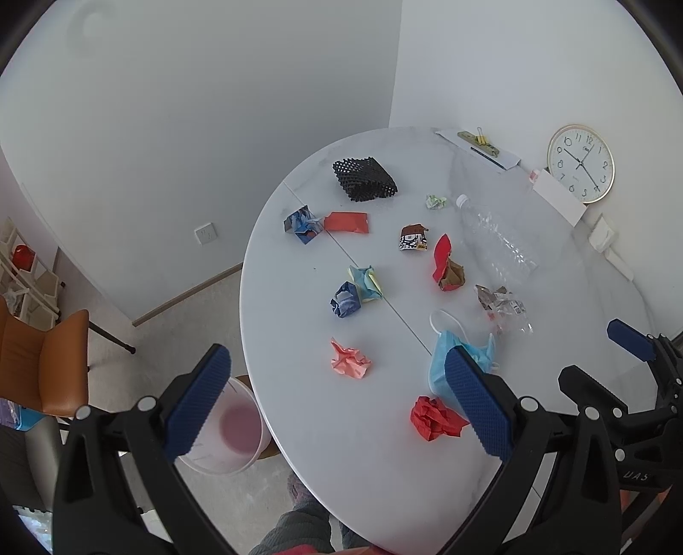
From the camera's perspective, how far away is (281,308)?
398 mm

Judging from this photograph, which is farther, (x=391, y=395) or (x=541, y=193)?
(x=541, y=193)

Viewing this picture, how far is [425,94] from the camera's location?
917 millimetres

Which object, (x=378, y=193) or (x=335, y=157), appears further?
(x=335, y=157)

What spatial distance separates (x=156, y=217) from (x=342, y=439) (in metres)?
1.04

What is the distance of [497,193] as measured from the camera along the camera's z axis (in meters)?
0.60

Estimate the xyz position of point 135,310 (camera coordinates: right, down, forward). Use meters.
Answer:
(-1.078, 0.175, 1.097)

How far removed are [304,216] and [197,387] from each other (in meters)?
0.42

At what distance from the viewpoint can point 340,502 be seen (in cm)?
23.8

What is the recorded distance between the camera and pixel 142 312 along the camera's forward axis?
1139mm

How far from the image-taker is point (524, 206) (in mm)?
583

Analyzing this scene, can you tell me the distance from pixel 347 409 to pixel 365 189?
421 mm

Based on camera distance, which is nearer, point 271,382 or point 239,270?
point 271,382

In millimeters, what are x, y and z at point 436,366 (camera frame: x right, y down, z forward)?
(135, 119, 322)

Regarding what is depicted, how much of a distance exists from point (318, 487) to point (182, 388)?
0.928ft

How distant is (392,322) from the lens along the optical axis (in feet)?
1.27

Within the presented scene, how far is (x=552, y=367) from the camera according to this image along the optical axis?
0.33m

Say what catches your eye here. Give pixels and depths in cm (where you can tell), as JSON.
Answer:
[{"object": "clear wrapper", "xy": [504, 308]}, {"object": "blue face mask", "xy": [439, 363]}, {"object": "clock", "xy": [580, 163]}, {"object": "red paper ball", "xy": [435, 419], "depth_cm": 25.0}, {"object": "white box", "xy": [559, 198]}, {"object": "translucent bin", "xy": [230, 427]}]
